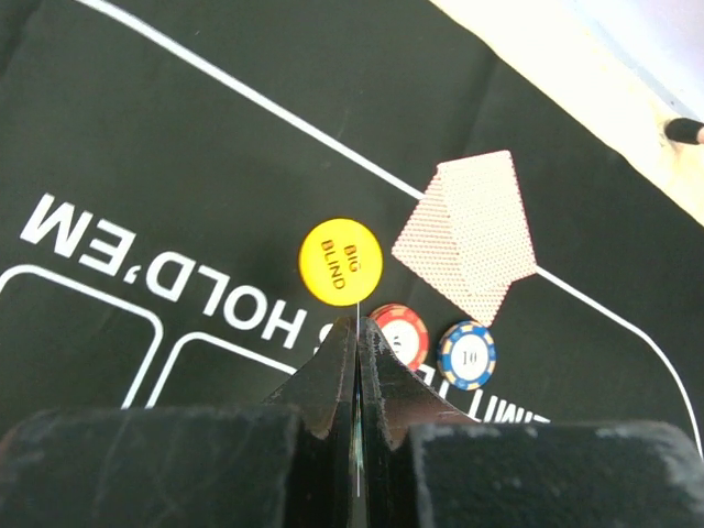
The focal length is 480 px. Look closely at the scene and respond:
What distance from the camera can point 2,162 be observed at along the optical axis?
0.692 feet

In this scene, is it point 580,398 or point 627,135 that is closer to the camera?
point 580,398

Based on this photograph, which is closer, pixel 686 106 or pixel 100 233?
pixel 100 233

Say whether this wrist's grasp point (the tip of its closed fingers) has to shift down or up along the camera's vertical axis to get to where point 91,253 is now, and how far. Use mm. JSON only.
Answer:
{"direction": "up", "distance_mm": 33}

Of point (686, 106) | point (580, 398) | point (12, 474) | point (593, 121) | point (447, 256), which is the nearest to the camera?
point (12, 474)

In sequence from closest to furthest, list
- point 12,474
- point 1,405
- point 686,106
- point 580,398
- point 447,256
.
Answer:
point 12,474 → point 1,405 → point 447,256 → point 580,398 → point 686,106

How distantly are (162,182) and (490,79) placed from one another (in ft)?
0.74

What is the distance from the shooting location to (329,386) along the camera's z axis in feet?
0.30

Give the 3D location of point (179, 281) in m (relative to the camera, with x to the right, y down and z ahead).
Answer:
(-0.085, 0.008, 0.238)

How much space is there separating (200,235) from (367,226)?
9.4 cm

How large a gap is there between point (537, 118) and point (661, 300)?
0.19 meters

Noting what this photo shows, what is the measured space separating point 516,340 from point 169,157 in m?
0.24

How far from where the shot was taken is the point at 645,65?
39.0cm

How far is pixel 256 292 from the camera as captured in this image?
25.3cm

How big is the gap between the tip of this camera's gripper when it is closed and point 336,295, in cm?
12.0

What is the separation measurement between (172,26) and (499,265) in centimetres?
23.9

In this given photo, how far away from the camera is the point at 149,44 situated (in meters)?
0.24

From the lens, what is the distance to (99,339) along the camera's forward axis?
0.728 ft

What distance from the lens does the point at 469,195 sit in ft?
1.03

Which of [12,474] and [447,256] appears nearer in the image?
[12,474]

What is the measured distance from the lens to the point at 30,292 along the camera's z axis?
21.2 cm

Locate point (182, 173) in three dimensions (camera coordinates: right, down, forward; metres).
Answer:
(-0.085, -0.045, 0.241)

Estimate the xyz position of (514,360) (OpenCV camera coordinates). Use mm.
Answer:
(110, 65, 321)

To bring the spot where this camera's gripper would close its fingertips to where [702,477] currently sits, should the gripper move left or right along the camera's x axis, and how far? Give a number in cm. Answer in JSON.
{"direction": "right", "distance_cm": 2.2}

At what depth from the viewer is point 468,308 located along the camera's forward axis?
30.7cm

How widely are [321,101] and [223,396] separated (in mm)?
170

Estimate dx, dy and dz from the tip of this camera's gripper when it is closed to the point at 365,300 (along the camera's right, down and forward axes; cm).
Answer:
(0.7, -0.7, 13.0)
